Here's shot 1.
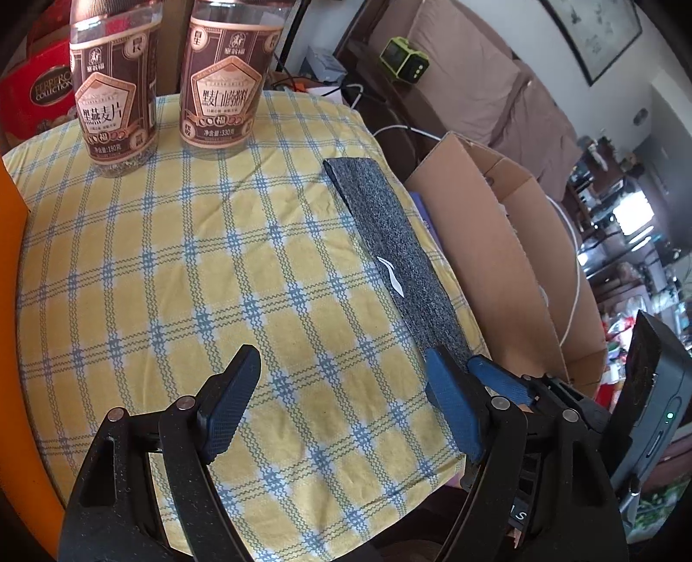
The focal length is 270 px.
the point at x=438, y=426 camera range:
15.9 cm
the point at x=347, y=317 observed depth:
17.1 cm
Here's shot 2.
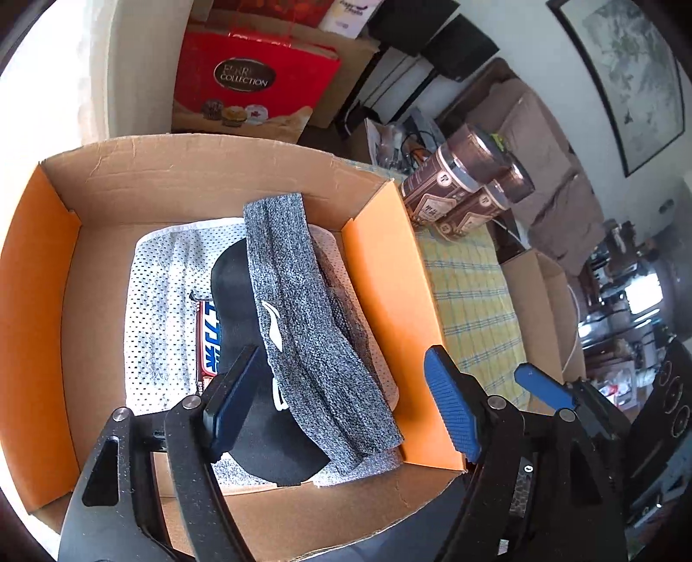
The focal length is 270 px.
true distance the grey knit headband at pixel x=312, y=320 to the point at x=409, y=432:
11.9 cm
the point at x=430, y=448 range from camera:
16.0 cm
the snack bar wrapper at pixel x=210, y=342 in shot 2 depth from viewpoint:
15.0 cm
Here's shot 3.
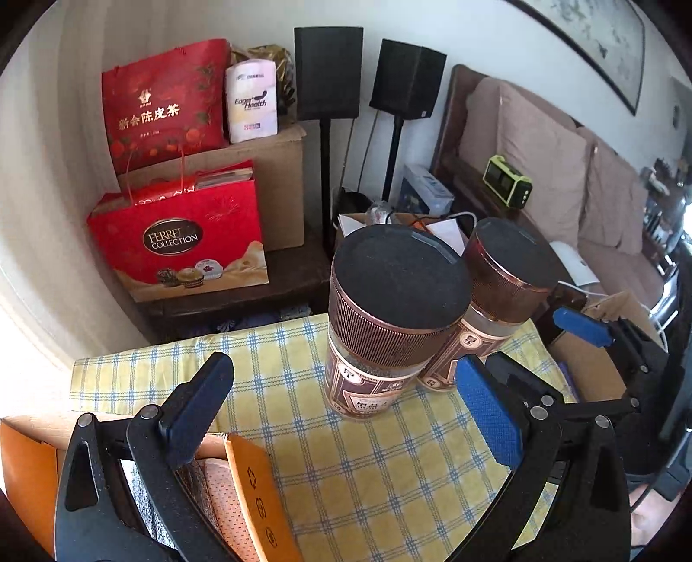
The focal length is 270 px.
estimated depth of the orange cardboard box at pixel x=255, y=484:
11.1 cm
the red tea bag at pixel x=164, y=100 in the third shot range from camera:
28.7 cm
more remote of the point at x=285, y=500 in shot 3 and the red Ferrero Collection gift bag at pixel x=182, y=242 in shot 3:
The red Ferrero Collection gift bag at pixel x=182, y=242 in shot 3
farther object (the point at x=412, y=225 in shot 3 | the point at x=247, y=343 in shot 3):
The point at x=412, y=225 in shot 3
